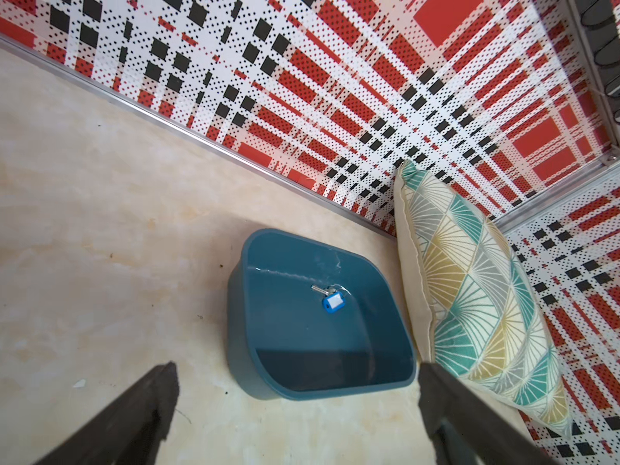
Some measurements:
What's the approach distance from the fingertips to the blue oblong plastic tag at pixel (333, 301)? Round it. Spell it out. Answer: Twenty-four centimetres.
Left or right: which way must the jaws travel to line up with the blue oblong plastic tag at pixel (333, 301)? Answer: Right.
